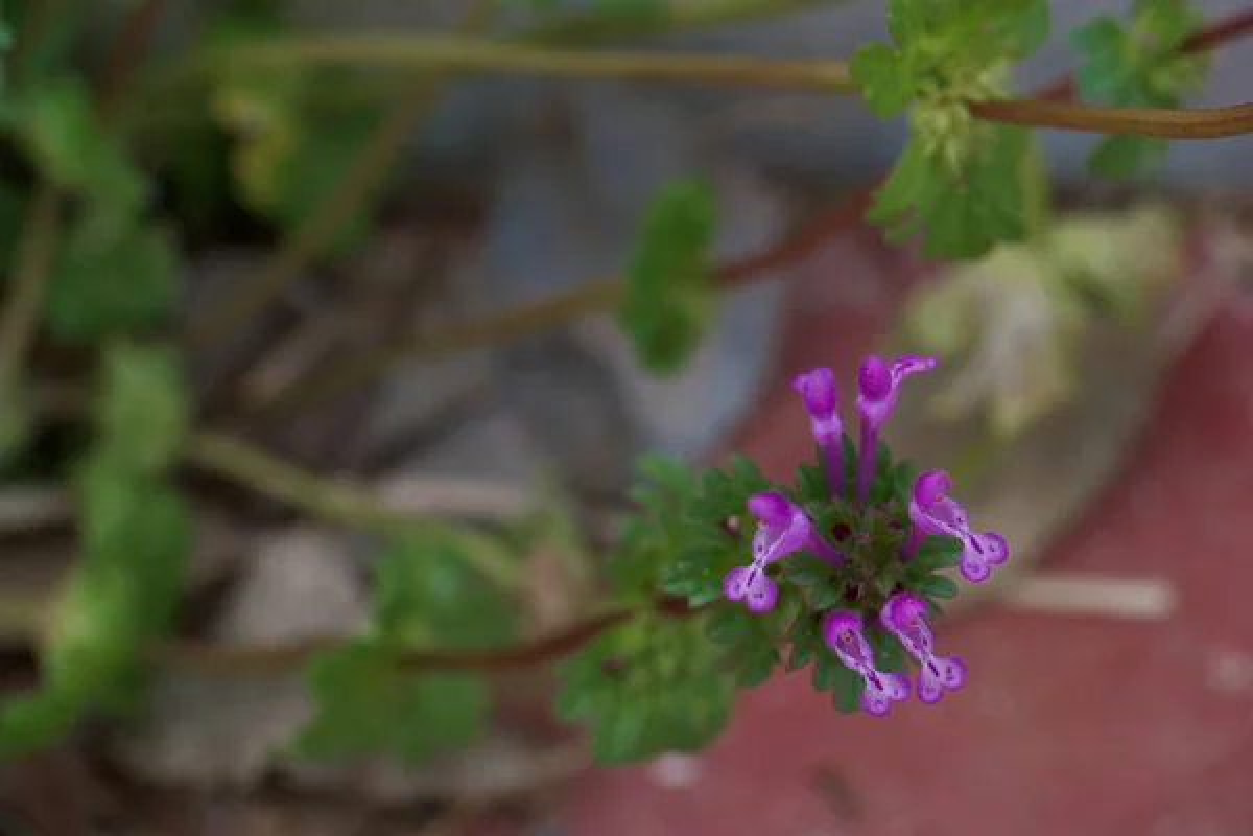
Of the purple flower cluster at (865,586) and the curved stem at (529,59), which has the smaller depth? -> The purple flower cluster.
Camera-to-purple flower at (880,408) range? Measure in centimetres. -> 16.4 cm.
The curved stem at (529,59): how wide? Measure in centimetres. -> 0.3 cm.
